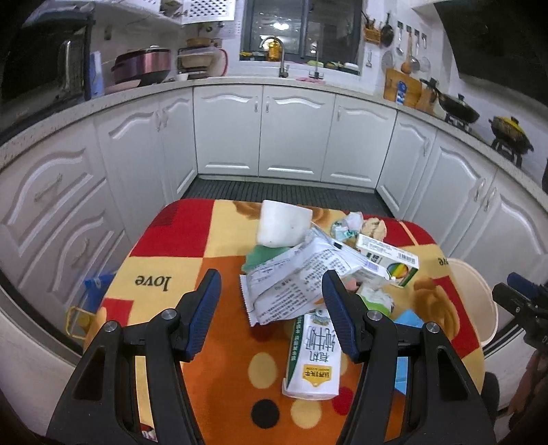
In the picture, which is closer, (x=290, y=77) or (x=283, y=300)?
(x=283, y=300)

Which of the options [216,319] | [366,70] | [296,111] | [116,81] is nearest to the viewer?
[216,319]

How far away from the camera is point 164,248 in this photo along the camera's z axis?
0.993 ft

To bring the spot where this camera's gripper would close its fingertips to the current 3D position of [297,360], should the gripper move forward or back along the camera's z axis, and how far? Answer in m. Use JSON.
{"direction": "forward", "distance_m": 0.027}

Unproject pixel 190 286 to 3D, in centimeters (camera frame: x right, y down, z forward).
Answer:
(-10.5, 8.2, 25.5)

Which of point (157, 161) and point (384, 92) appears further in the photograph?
point (384, 92)

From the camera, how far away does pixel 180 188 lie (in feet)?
3.90

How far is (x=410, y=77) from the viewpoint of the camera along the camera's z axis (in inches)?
42.26

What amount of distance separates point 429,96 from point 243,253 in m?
1.80

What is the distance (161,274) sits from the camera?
0.26 metres

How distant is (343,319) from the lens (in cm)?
7.9

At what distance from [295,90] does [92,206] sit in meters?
1.21

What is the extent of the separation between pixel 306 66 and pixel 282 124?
70.5 centimetres

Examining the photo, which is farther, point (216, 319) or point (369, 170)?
point (369, 170)

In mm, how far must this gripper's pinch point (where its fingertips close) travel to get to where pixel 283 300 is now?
81

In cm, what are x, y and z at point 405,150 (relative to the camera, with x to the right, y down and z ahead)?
(85.6, -47.1, 108.7)

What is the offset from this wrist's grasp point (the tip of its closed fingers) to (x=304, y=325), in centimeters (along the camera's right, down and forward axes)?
(3.3, 6.4, 5.6)

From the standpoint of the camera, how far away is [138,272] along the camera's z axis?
258 millimetres

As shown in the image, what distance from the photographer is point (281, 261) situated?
0.23 meters

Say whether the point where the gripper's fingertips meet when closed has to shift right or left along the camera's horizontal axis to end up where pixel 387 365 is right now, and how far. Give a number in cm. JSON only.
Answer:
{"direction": "right", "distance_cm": 3.8}

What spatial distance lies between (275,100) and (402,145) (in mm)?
867

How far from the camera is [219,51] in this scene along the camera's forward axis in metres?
1.29

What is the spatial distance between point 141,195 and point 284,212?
759mm

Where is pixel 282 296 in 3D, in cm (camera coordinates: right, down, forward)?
(1.2, 7.2, 20.2)

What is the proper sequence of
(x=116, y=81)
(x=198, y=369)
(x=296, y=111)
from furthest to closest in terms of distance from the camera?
(x=296, y=111) → (x=116, y=81) → (x=198, y=369)

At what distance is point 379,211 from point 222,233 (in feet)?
4.34

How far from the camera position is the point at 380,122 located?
1.18 metres
